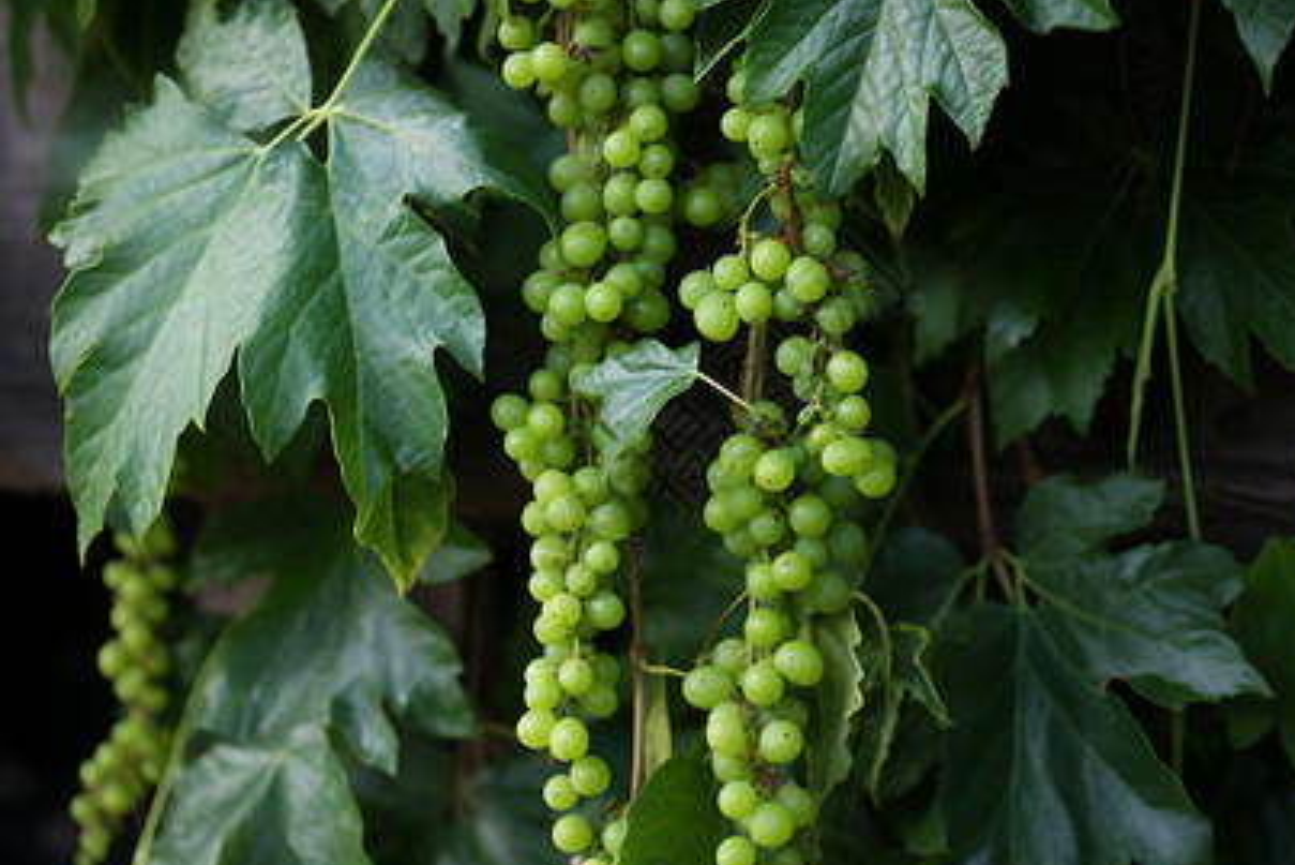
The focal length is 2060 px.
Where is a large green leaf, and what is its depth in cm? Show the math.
Position in the image: (271, 287)
Opposite edges: (78, 525), (432, 94)
Size in pixels = √((432 - 78)² + (525 - 94)²) = 558 px
Actual size ≈ 15.7 cm
Depth = focal length · actual size / size in pixels = 2060 · 15.7 / 558 = 58.0 cm
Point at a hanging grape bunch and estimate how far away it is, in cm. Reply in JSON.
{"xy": [133, 696], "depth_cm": 79.5}
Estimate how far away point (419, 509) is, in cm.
58.2
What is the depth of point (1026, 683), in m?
0.639
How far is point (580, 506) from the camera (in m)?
0.564
